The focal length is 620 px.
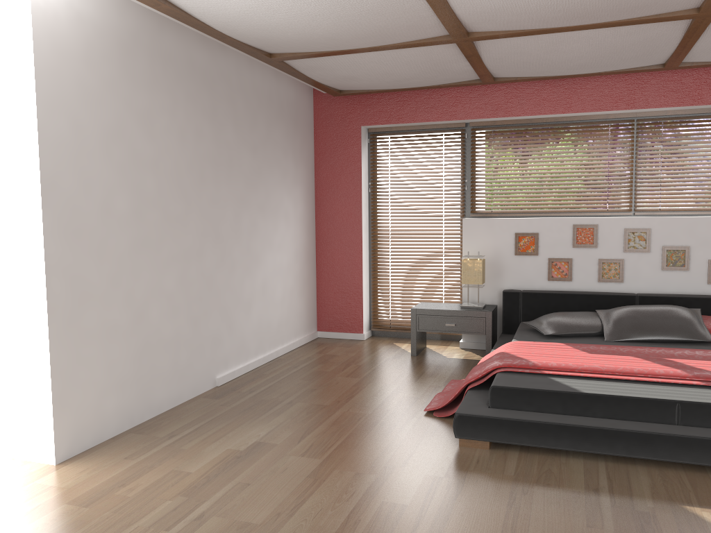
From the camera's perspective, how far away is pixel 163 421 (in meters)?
3.76

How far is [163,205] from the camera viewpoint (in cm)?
390

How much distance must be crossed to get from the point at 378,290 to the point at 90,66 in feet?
11.8

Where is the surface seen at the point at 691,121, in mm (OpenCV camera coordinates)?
(2836, -1229, 5202)

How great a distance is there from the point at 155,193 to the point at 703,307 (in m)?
4.19

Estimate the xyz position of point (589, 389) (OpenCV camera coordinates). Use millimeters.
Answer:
(1241, 653, 3260)

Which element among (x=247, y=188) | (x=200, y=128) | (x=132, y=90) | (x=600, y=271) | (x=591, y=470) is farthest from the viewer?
(x=600, y=271)

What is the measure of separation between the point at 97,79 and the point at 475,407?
8.94 feet

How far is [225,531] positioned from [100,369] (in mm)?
1398

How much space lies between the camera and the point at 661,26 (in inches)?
148

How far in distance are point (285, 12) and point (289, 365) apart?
9.37ft

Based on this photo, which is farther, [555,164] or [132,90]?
[555,164]

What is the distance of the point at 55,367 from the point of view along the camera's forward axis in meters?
3.10

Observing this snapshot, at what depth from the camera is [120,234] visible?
3.53 m

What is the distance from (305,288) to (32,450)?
3175 millimetres

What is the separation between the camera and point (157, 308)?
3863 millimetres

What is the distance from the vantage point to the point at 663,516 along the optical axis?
2.52 metres

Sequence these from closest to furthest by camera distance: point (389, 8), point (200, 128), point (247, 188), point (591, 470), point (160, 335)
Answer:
point (591, 470), point (389, 8), point (160, 335), point (200, 128), point (247, 188)

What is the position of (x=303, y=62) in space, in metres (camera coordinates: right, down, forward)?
(-0.38, -1.51, 4.55)

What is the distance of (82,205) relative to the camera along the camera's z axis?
3.25 meters

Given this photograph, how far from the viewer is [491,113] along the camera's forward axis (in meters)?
5.55

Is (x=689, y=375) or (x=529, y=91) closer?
(x=689, y=375)

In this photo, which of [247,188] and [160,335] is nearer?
[160,335]
